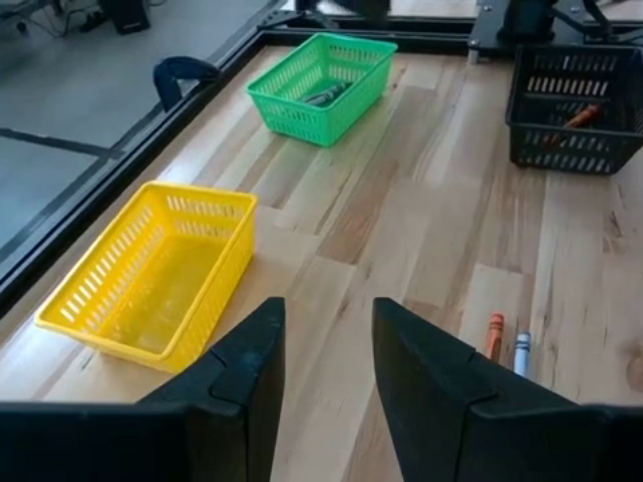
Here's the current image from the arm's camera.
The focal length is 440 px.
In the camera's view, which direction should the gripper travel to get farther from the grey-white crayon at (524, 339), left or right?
left
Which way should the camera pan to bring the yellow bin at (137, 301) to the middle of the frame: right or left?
left
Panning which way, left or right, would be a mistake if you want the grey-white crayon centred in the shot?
left
